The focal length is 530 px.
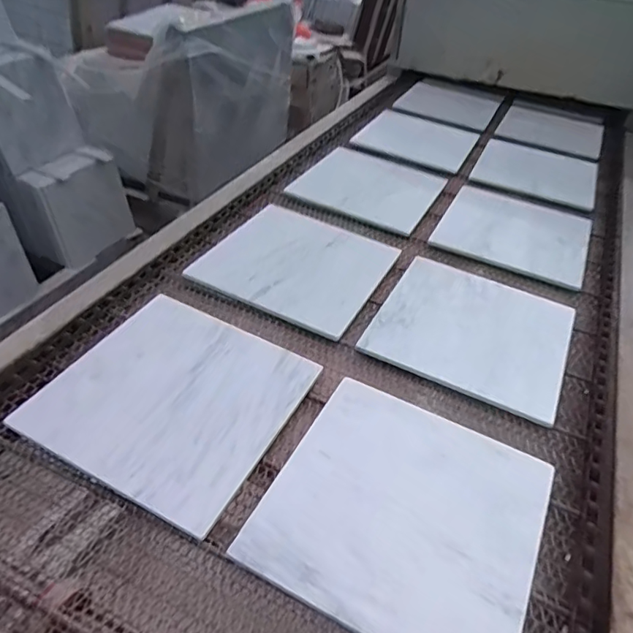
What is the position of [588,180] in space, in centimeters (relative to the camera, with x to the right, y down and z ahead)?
(69.7, -34.9, 136.7)

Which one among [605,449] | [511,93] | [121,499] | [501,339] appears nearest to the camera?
[121,499]

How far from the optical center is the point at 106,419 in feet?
2.24

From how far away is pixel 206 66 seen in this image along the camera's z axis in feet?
5.79

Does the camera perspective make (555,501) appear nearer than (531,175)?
Yes

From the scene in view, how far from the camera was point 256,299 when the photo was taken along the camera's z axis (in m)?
0.89

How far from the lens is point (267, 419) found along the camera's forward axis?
713 millimetres

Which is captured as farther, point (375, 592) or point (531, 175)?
point (531, 175)

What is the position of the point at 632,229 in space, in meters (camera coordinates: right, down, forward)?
(0.711, -0.195, 1.201)

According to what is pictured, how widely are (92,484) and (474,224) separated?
0.89 meters

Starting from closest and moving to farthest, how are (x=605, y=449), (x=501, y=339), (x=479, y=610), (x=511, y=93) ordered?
(x=479, y=610) → (x=605, y=449) → (x=501, y=339) → (x=511, y=93)

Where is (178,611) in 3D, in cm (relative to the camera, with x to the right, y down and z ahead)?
(-13.9, 29.7, 53.8)

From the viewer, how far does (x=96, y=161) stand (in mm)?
1733

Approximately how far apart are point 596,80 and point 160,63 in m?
1.38

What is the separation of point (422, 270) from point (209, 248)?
39.6 centimetres

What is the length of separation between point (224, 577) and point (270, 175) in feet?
2.94

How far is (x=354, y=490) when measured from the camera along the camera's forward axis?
25.15 inches

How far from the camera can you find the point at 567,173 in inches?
55.06

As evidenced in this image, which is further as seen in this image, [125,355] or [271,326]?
[271,326]

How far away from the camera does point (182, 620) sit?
53.3cm

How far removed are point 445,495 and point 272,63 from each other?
1.99 m

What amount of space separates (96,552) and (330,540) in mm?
253

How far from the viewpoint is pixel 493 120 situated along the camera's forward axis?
165.0 centimetres
